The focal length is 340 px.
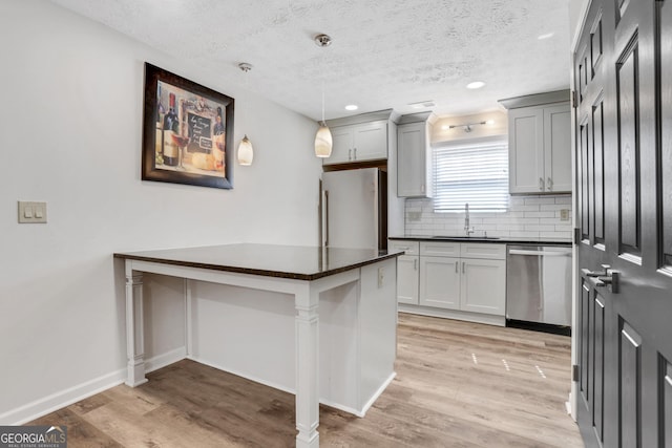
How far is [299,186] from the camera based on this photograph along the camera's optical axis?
4.13 meters

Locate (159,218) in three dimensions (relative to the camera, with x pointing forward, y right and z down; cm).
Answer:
(258, -135, -4)

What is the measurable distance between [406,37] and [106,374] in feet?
10.2

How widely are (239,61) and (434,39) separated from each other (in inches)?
60.1

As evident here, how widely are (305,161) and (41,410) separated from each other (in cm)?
322

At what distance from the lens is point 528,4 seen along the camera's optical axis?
6.68ft

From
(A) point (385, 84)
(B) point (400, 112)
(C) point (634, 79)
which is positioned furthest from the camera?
(B) point (400, 112)

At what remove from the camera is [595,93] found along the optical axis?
53.5 inches

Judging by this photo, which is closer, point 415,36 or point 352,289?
point 352,289

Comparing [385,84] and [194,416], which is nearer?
[194,416]

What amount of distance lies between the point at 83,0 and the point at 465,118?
151 inches

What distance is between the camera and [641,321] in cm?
84

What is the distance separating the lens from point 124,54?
7.73ft

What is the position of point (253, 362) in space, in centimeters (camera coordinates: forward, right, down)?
(239, -58, 98)

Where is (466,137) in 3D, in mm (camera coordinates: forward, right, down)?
(4215, 1628, -1073)

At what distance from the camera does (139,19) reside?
2.18 meters

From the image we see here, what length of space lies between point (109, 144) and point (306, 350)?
6.33ft

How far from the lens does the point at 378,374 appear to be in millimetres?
2176

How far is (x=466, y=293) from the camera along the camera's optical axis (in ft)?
12.2

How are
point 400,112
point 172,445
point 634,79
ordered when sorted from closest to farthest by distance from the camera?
point 634,79, point 172,445, point 400,112

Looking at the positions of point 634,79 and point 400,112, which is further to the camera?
point 400,112

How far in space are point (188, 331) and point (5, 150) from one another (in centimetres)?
169

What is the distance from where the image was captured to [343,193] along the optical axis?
4.25 metres
